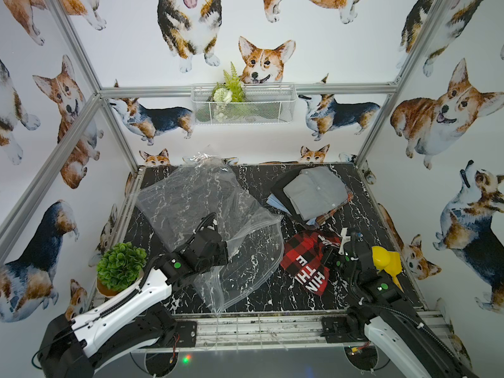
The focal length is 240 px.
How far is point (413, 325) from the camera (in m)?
0.508
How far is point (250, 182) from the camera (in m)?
1.173
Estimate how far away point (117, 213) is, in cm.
109.6
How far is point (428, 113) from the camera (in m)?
0.833
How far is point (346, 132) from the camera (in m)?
1.140
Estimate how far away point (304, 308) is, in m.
0.807
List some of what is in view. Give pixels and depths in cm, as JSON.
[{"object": "red black checked lettered shirt", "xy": [301, 257], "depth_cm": 88.0}, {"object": "black button shirt", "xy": [275, 177], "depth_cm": 119.6}, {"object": "red plaid shirt", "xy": [321, 220], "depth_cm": 101.2}, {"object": "grey button shirt", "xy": [312, 192], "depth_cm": 96.6}, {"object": "clear plastic vacuum bag", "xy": [178, 197], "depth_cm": 111.6}, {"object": "green potted plant", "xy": [121, 266], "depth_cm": 72.9}]
